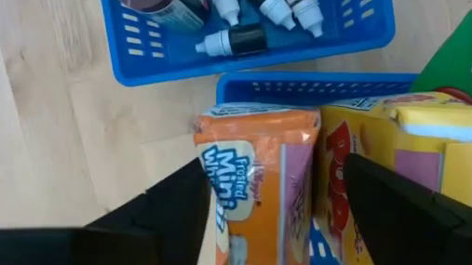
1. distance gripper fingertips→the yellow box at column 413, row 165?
About 4.4 cm.
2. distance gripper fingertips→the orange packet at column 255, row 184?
About 2.3 cm.
